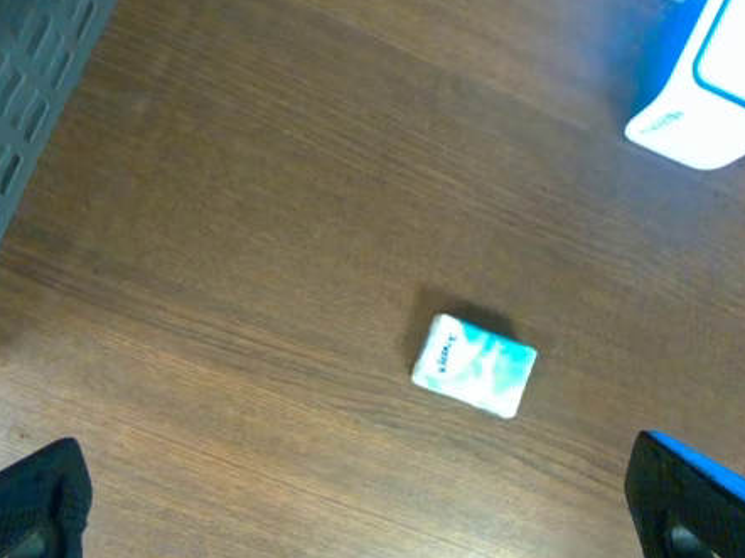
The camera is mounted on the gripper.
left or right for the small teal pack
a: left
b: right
b
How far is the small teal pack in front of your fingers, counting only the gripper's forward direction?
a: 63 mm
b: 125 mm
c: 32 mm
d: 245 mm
d
